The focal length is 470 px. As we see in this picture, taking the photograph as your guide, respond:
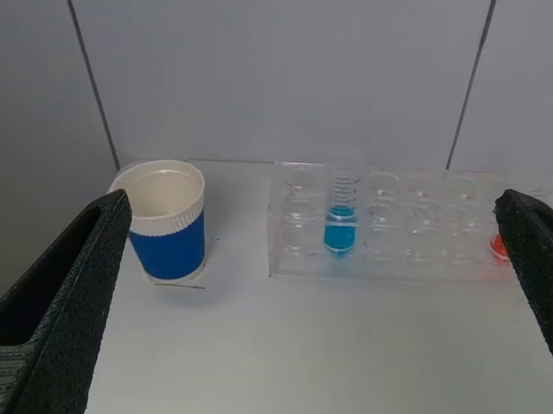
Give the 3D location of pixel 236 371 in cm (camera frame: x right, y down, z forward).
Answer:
(-3.1, 13.1, 36.6)

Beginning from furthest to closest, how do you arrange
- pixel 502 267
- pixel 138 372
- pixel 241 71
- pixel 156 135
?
pixel 156 135, pixel 241 71, pixel 502 267, pixel 138 372

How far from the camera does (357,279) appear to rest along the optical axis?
0.438 metres

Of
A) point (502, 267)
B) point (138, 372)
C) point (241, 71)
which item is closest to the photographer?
point (138, 372)

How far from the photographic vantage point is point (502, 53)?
45.1cm

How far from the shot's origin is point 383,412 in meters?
0.337

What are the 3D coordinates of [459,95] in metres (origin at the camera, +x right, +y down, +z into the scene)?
(0.190, -0.116, 0.485)

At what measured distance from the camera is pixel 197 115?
1.773 ft

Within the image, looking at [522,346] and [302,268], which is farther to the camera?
[302,268]

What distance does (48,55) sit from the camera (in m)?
0.511

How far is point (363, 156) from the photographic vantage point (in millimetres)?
549

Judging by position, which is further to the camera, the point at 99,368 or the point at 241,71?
the point at 241,71

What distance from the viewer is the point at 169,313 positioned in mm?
412

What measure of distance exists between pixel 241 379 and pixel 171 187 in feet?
0.572

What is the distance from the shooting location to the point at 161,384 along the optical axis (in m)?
0.359

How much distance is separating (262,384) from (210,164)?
0.307 meters

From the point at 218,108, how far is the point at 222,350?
27.5 cm

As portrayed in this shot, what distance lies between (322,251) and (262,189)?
14.2cm

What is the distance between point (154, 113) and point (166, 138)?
0.036m

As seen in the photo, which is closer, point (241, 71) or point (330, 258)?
point (330, 258)

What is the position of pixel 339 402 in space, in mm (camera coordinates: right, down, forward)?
(47, 146, 345)

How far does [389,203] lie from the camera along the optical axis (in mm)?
434

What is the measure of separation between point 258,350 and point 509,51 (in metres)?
0.366
